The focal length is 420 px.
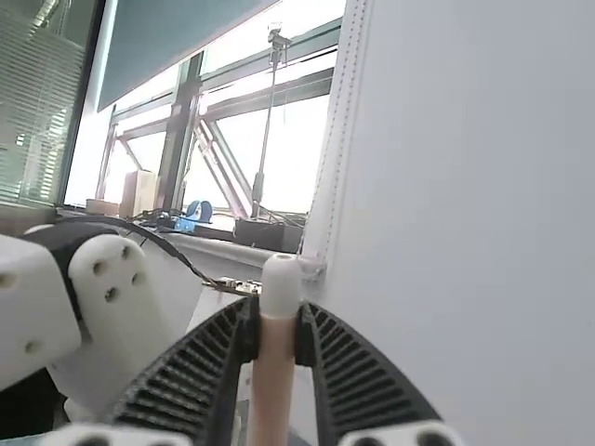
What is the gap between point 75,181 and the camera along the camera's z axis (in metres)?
2.54

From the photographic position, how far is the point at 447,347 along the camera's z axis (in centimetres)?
50.2

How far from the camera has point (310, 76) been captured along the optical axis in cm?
118.3

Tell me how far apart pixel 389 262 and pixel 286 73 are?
34.04 inches

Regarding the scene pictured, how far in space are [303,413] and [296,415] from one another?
0.02 m

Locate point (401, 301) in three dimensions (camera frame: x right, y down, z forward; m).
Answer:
(0.127, 0.104, 0.559)

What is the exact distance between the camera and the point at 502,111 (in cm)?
50.7

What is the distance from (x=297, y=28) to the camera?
1.23 meters

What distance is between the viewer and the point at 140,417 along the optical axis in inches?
3.08

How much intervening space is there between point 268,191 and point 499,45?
31.28 inches

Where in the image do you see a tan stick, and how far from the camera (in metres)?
[276,373], 0.127 metres

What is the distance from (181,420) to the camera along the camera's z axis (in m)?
0.08

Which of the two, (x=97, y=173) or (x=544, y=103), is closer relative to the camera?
(x=544, y=103)

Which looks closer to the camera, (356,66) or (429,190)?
(429,190)

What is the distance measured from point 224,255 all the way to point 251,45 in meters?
0.86

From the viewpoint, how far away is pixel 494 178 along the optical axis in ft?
1.65

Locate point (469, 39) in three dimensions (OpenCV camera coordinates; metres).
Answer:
(0.216, -0.244, 0.559)

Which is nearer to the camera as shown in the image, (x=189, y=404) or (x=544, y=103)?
(x=189, y=404)
